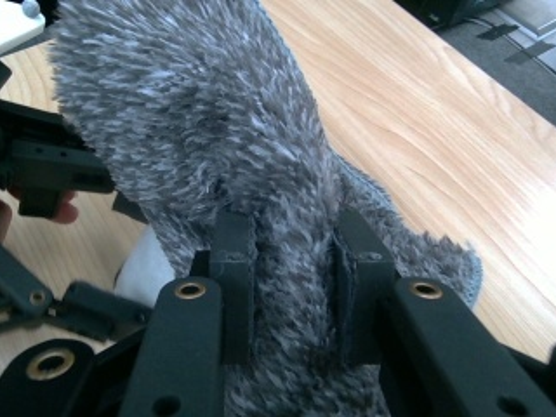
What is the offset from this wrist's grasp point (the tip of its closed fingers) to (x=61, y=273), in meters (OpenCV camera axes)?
(-0.148, 0.038, 0.133)

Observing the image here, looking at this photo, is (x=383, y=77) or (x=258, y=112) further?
(x=383, y=77)

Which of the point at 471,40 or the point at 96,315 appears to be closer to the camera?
the point at 96,315

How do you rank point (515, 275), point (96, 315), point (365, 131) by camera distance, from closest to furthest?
point (96, 315)
point (515, 275)
point (365, 131)

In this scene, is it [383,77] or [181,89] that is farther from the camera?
[383,77]

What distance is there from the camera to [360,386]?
87 millimetres

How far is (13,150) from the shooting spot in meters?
0.155

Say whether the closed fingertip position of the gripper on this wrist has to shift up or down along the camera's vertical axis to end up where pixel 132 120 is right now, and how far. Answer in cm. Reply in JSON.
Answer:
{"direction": "up", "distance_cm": 2.7}

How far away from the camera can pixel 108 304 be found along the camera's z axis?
0.140m

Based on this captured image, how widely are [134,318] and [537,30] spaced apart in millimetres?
1795

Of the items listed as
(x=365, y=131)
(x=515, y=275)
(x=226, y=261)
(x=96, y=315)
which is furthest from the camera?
(x=365, y=131)

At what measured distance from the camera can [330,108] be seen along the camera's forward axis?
33.3cm

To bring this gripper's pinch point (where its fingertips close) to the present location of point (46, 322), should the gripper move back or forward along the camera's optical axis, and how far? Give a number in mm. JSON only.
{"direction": "forward", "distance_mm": 21}

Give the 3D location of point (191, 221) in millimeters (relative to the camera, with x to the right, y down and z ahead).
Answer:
(-23, 3, 98)

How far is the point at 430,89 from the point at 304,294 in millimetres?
326

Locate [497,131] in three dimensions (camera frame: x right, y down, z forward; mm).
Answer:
(188, -67, 335)

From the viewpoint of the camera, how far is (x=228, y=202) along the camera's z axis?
0.306ft

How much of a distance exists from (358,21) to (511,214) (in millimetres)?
238

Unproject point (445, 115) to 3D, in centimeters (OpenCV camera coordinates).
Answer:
(14.6, -8.2, 33.9)

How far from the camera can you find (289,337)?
0.085 meters

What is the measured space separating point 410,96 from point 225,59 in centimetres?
30.0

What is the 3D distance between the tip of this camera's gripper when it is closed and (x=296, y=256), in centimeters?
2.8

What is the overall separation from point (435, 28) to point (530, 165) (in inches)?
50.05

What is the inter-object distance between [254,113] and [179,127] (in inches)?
0.72

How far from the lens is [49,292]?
0.434 ft

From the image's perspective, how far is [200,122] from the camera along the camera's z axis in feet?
0.290

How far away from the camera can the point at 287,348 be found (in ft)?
0.278
